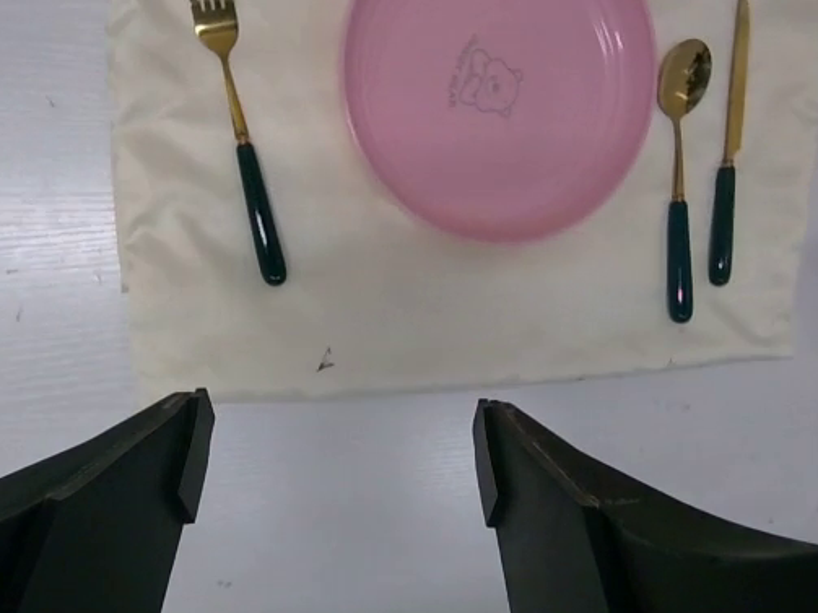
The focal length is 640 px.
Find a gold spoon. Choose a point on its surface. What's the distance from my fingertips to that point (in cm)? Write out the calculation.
Where the fingertips would meet: at (338, 412), depth: about 14.9 cm
Gold spoon: at (687, 62), depth: about 40.8 cm
Forward = object depth - fingertip depth = 40.8 - 14.9 = 25.9 cm
Right of the fingertips: about 21.4 cm
Down from the fingertips: about -19.6 cm
Total distance = sqrt(forward^2 + right^2 + down^2) = sqrt(25.9^2 + 21.4^2 + (-19.6)^2) = 38.9 cm
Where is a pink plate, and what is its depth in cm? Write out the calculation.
Position in the image: (500, 67)
Edge pixels: (345, 93), (654, 93)
Span in pixels = 654 - 345 = 309 px
Real span: about 19.8 cm
Depth = focal length * real span / span in pixels = 640 * 19.8 / 309 = 41.0 cm
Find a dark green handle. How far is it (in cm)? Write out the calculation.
Position in the image: (261, 217)
Edge pixels: (245, 143), (276, 284)
Span in pixels = sqrt((276 - 245)^2 + (284 - 143)^2) = 144 px
Real span: about 8.3 cm
Depth = focal length * real span / span in pixels = 640 * 8.3 / 144 = 36.9 cm
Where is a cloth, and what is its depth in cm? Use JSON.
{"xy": [391, 303], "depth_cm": 40.1}
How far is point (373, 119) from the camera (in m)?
0.381
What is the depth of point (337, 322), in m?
0.396
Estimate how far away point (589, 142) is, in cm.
40.8
